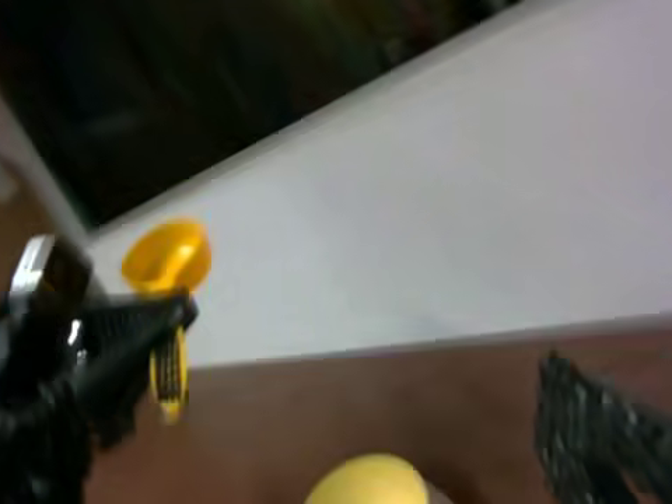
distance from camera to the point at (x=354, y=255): 0.689 m.
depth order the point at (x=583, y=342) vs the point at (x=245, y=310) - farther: The point at (x=245, y=310).
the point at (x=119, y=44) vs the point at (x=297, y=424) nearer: The point at (x=297, y=424).
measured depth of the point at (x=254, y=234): 0.752 m.
